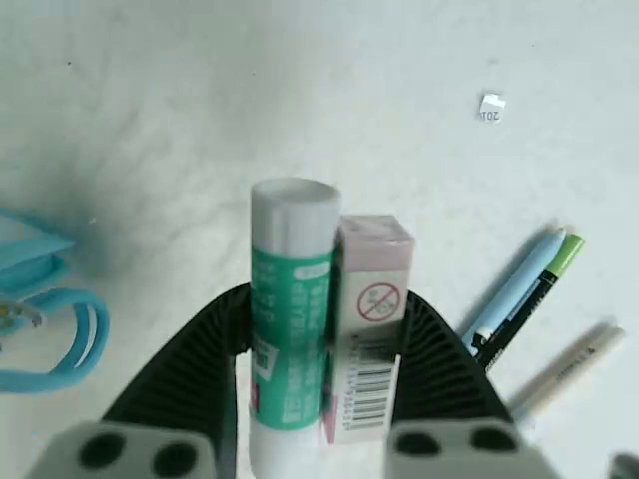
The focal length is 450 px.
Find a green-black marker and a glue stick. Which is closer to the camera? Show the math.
Green-black marker: pixel (500, 339), depth ≈ 24.7 cm
Glue stick: pixel (294, 210), depth ≈ 10.5 cm
Depths: 10.5 < 24.7
Closer to the camera: glue stick
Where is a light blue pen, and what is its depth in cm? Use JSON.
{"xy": [517, 284], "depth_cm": 24.6}
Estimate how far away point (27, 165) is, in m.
0.23
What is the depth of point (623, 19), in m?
0.24
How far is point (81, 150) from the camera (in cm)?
22.6
